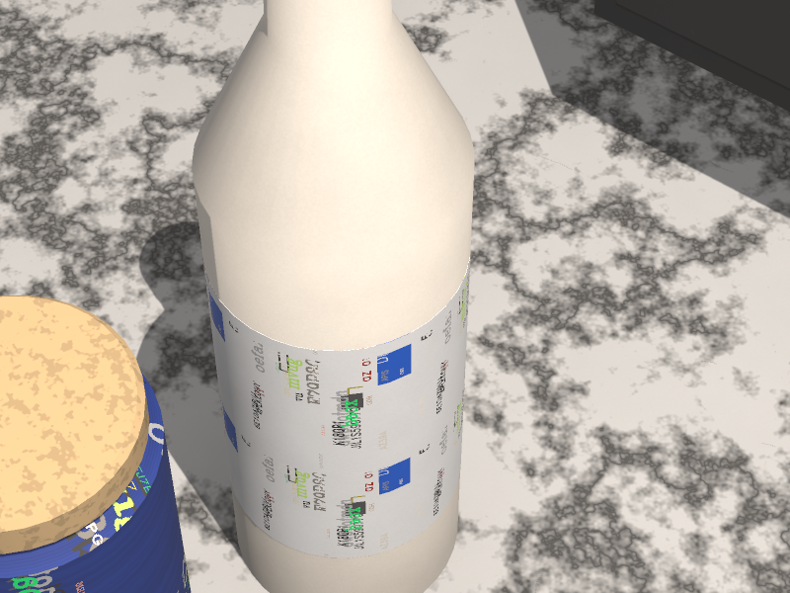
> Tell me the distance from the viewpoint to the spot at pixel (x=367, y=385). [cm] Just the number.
55.0
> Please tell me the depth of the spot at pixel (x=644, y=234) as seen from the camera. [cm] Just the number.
75.6
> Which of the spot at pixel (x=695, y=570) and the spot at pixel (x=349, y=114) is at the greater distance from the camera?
spot at pixel (x=695, y=570)
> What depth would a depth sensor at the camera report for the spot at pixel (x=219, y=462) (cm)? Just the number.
69.2
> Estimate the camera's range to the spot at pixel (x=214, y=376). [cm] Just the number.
71.5
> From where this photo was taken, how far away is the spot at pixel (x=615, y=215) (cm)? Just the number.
76.1
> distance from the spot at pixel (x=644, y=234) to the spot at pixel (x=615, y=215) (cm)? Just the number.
1.4
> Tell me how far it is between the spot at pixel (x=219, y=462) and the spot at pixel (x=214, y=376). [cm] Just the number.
3.7
